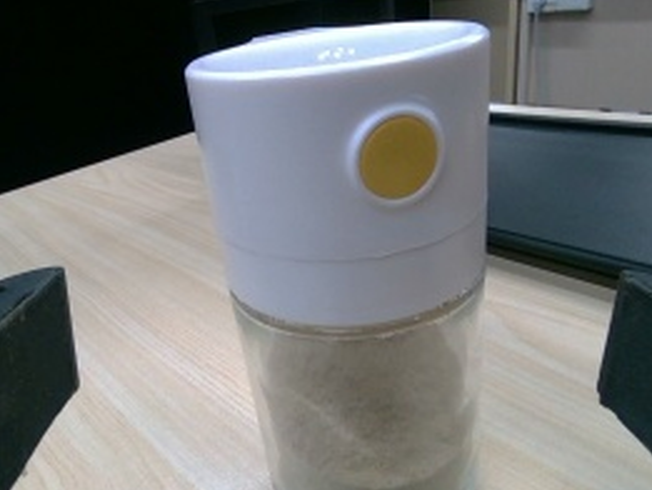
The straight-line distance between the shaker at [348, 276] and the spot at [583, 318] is 16.7 cm.
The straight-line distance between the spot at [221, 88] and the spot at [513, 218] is 24.8 cm.
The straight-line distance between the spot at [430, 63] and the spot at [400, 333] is 4.8 cm.
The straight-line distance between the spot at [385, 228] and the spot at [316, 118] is 2.2 cm.
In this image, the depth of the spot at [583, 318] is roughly 22.7 cm.
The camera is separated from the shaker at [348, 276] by 9.5 cm.
